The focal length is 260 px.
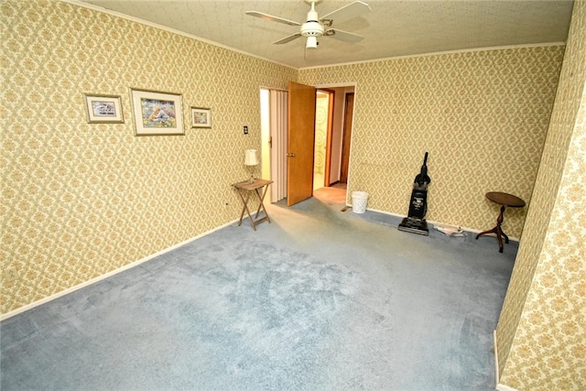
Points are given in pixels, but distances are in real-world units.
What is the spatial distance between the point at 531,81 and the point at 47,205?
530 centimetres

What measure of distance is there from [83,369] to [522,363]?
8.74 ft

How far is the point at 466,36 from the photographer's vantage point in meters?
2.95

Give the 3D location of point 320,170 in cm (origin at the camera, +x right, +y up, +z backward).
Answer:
(71, 65, -694)

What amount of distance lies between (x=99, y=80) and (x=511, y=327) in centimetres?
369

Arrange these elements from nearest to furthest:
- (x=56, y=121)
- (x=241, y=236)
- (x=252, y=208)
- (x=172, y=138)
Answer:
(x=56, y=121) → (x=172, y=138) → (x=241, y=236) → (x=252, y=208)

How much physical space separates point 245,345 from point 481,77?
4190 mm

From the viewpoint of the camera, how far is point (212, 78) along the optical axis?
337cm

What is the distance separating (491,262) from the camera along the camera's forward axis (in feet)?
10.1

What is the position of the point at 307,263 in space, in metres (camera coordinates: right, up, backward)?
(0.16, -0.77, -2.98)

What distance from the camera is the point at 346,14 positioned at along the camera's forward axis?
6.06 ft

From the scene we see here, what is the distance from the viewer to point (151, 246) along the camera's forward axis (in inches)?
119

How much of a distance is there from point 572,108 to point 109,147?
3.38 m

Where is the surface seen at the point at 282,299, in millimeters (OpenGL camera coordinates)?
(-95, -940, -2363)

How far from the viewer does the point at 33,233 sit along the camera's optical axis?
215 centimetres

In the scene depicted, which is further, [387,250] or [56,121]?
[387,250]

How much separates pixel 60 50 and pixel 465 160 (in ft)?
15.4

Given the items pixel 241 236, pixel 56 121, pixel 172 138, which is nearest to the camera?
pixel 56 121

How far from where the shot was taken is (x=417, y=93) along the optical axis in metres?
3.96

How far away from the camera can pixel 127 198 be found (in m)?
2.72

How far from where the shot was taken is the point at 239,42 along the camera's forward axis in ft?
10.9

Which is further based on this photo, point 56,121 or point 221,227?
point 221,227

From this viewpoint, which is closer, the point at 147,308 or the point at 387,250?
the point at 147,308
